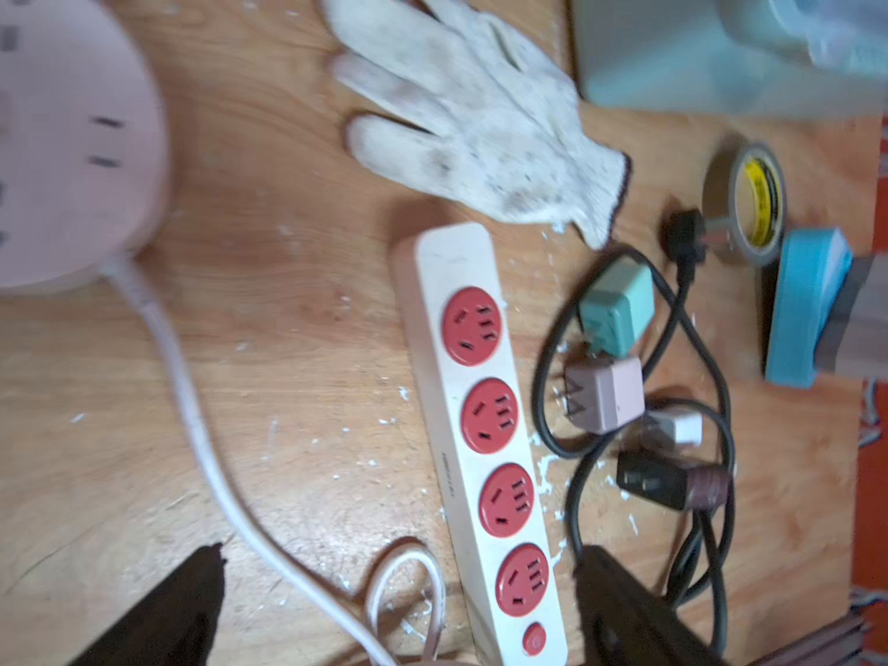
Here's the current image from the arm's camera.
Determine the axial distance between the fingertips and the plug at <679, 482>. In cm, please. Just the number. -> 12.9
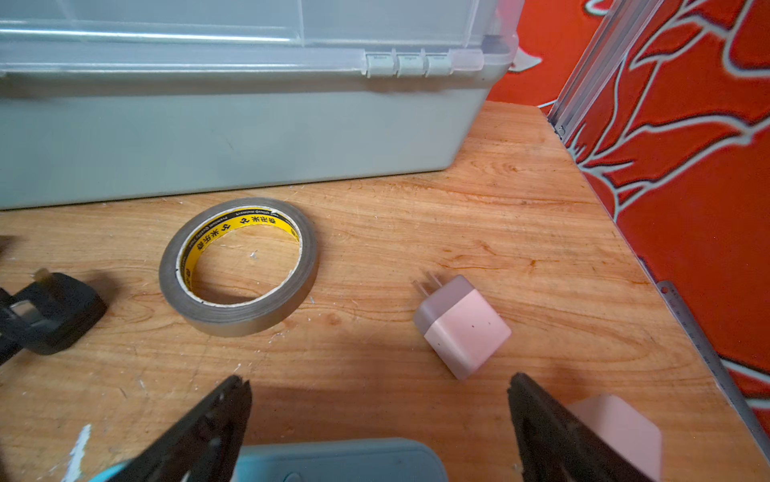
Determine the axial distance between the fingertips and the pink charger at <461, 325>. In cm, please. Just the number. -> 6.0
